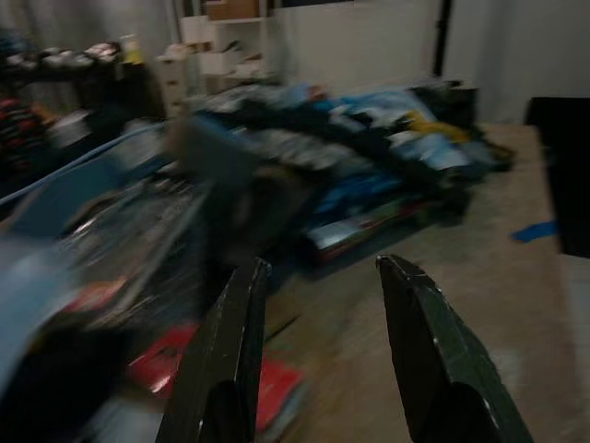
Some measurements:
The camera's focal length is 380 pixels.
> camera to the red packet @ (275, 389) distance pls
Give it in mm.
222 mm
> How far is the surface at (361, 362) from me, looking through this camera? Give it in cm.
24.1 cm
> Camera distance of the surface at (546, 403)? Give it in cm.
20.6 cm
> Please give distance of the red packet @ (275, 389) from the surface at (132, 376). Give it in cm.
9.0 cm
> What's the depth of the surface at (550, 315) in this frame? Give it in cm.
26.4 cm
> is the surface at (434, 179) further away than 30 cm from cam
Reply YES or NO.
YES
